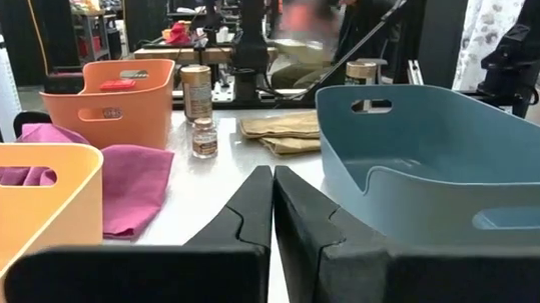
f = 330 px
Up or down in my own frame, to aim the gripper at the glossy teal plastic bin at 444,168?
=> down
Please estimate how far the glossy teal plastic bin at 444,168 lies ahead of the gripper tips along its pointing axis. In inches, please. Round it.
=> 12 in
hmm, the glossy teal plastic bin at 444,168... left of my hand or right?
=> right
